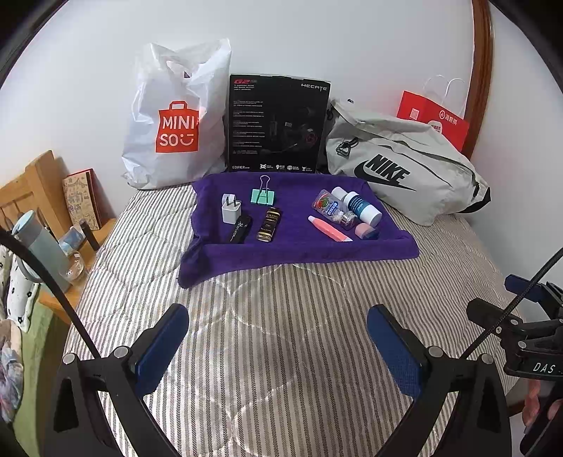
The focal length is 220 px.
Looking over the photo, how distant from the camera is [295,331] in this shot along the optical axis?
0.774 ft

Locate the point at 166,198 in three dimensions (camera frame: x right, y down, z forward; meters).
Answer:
(-0.233, -0.095, 0.401)

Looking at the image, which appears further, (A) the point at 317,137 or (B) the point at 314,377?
(A) the point at 317,137

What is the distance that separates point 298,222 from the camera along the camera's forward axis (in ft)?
1.204

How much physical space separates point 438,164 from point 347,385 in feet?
1.423

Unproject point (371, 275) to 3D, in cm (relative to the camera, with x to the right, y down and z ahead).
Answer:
(14.0, 4.7, 30.3)

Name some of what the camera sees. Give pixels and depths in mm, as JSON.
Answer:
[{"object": "pink tube", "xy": [329, 229], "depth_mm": 344}, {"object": "white charger plug", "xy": [231, 210], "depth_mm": 334}, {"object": "striped quilt", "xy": [282, 352], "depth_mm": 216}]

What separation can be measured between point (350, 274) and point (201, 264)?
20.7 centimetres

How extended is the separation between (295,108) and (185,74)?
0.245m

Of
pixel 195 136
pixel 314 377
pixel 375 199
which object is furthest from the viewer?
pixel 375 199

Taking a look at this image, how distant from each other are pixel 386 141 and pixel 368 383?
46.1cm

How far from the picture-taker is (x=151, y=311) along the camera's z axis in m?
0.232

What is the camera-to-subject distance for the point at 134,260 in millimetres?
284

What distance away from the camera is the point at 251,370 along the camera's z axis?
0.198m

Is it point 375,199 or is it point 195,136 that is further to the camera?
point 375,199

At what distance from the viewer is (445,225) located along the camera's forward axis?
1.408ft

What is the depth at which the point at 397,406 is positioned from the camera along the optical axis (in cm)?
16.4

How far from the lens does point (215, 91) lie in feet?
1.060
